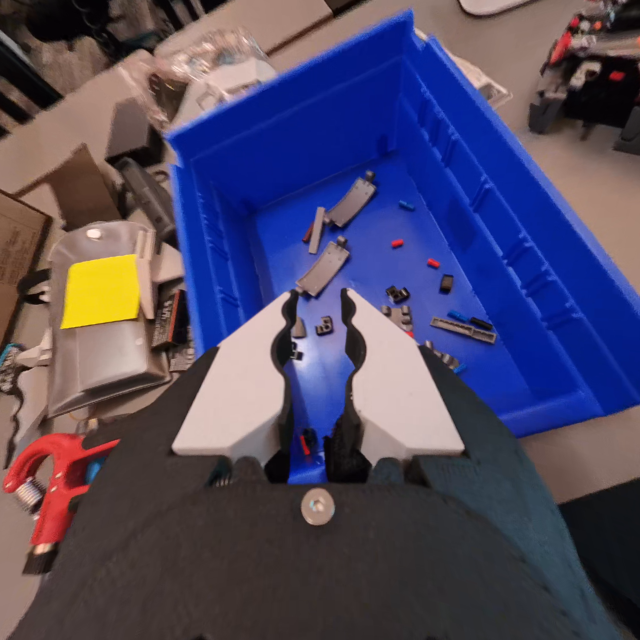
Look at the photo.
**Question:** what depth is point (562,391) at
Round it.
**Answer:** 7 inches

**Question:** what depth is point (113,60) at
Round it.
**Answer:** 61 inches

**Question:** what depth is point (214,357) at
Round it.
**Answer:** 4 inches

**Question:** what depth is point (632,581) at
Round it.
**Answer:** 8 inches

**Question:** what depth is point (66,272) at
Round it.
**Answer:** 12 inches

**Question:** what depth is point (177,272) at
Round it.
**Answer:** 11 inches

